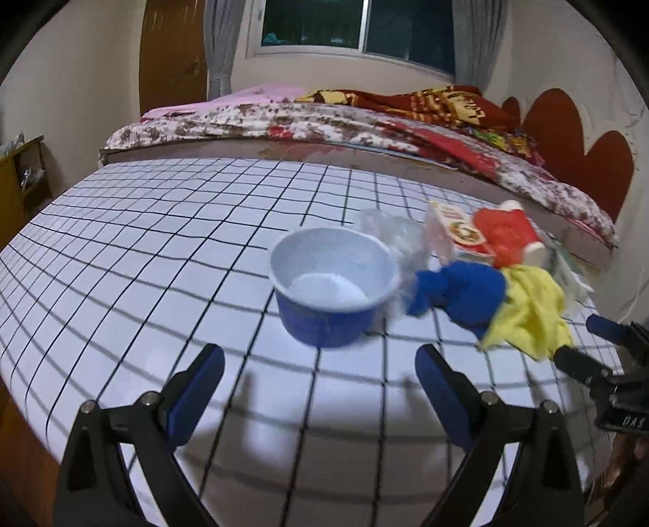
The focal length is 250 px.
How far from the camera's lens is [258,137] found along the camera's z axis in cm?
47.3

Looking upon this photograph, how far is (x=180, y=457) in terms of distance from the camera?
9.5cm

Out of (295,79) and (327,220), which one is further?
(295,79)

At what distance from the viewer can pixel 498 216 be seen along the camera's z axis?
215mm

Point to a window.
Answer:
(357, 28)

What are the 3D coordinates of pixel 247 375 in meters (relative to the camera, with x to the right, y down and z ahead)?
(-0.043, 0.061, 0.142)

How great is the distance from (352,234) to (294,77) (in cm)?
192.3

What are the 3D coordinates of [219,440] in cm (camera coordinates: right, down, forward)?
(-5.4, 9.0, 10.8)

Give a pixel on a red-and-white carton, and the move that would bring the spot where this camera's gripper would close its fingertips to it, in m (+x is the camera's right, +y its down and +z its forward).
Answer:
(458,233), offset (0.155, -0.083, 0.107)

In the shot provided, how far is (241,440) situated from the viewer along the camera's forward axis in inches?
4.34

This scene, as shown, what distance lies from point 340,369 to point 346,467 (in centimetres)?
6.4

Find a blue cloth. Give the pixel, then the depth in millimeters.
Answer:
[460,290], 169 millimeters

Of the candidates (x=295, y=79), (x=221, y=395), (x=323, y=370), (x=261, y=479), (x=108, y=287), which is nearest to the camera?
(x=261, y=479)

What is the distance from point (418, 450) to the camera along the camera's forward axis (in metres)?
0.110

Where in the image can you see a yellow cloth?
[531, 310]

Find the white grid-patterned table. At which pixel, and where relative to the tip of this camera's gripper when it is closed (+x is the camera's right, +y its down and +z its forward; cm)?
(162,226), offset (-18.6, -9.5, 12.3)

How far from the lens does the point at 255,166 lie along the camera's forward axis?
41.7 centimetres

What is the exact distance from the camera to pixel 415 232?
0.199 metres

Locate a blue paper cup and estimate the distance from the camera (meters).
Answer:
[331,285], 0.202 meters

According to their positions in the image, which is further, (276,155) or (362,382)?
(276,155)

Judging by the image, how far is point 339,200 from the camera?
0.333m

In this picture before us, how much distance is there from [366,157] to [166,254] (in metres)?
0.427

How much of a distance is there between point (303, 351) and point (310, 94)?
1348mm
